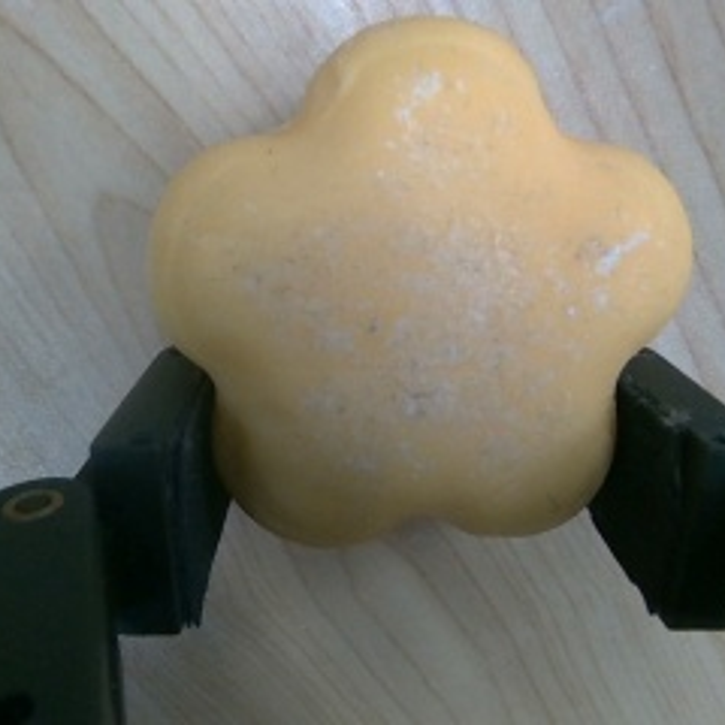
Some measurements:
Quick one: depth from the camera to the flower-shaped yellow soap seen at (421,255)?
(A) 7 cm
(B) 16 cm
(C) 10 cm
(A)

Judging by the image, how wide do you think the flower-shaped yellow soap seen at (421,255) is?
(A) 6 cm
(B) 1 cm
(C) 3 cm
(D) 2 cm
(A)

